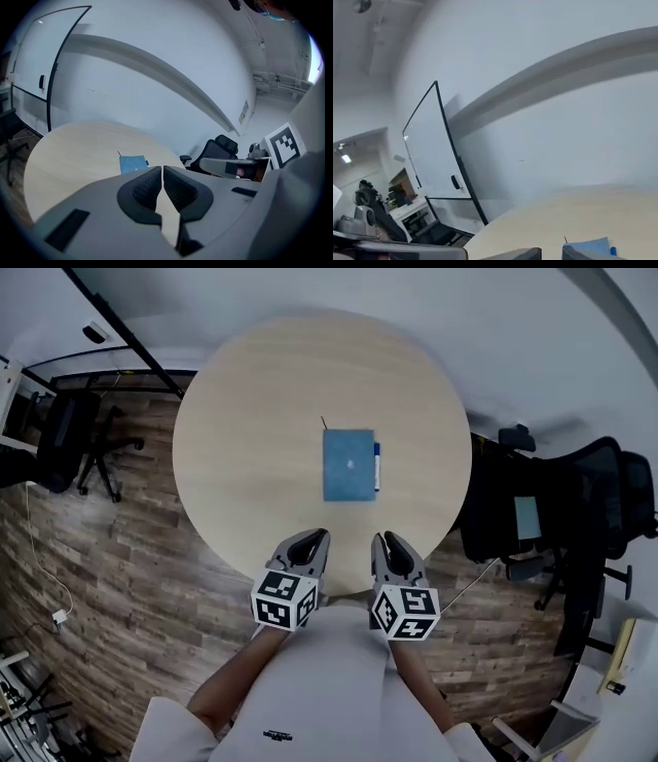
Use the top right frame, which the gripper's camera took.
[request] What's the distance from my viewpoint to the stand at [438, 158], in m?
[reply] 1.374 meters
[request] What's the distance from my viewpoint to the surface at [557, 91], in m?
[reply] 0.874 meters
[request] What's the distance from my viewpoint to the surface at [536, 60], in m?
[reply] 0.789 meters
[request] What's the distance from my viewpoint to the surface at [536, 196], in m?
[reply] 1.050 meters
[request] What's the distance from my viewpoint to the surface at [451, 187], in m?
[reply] 1.287 meters
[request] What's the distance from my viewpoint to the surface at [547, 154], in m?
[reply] 0.949 meters
